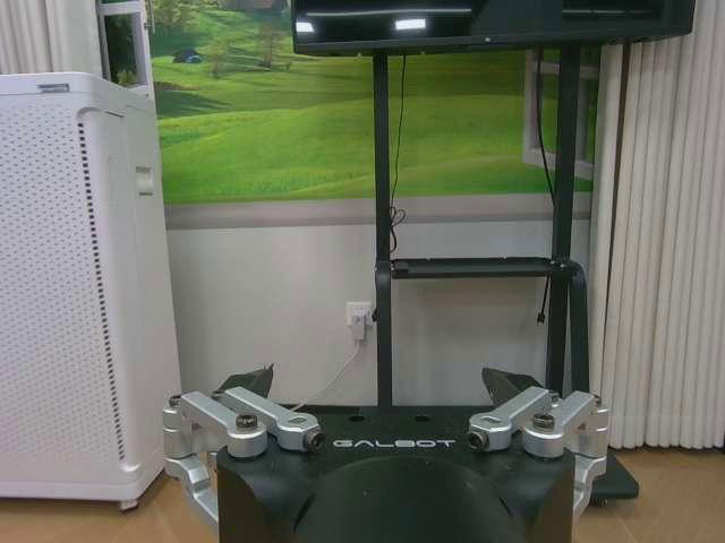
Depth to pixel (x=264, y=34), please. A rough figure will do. 137 centimeters
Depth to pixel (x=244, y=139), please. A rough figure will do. 144 centimeters
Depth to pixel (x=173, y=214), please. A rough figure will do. 150 centimeters
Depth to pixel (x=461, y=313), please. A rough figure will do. 147 centimeters
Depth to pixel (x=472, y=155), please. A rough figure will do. 137 centimeters
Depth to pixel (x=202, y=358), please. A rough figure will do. 160 centimeters
